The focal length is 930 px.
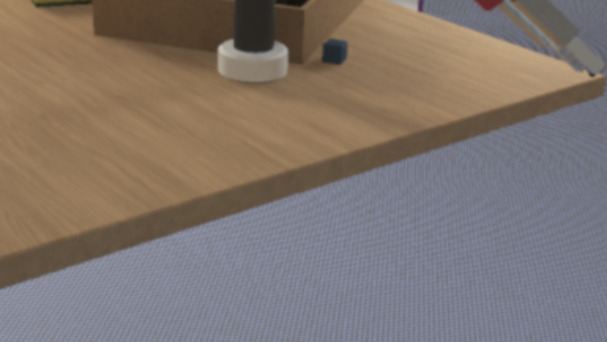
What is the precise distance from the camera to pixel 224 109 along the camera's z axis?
3.513ft

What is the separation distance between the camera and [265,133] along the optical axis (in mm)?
1014

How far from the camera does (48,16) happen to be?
1.37 meters

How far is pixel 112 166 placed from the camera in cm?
92.4

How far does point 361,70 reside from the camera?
121.8cm

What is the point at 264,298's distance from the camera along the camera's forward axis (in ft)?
7.66

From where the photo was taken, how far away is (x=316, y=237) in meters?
2.62

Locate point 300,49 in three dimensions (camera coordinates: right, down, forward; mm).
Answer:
(-4, -159, 1218)

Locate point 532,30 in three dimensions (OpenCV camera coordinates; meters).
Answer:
(0.245, -0.150, 0.979)

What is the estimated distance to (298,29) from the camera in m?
1.21

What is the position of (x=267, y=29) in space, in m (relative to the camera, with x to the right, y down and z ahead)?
(-0.044, -0.175, 1.144)

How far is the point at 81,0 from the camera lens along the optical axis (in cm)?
143.1
